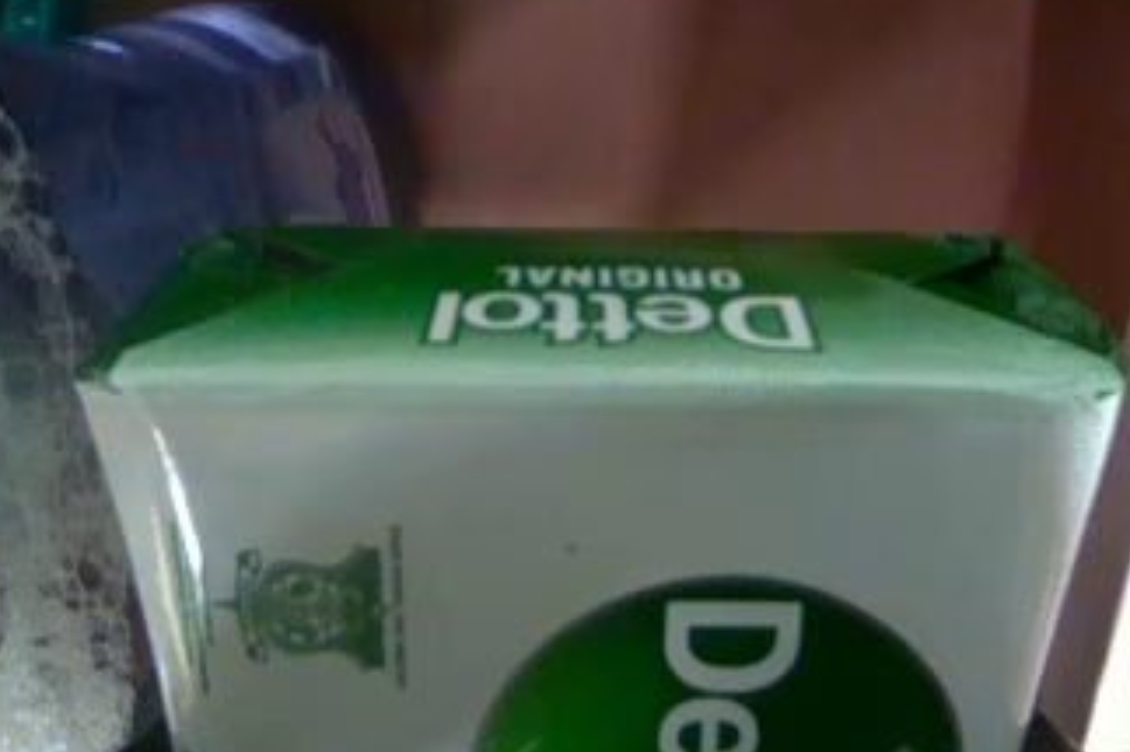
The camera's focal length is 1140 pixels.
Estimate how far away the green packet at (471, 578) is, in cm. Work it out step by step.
Actual size ≈ 5.0 cm
Endpoints: (141, 578), (1065, 578)
Apparent size = 1065 - 141 = 924 px
Distance = focal length · actual size / apparent size = 1140 · 5.0 / 924 = 6.2 cm
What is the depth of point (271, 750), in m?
0.064
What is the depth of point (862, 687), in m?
0.063
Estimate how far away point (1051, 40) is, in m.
0.162
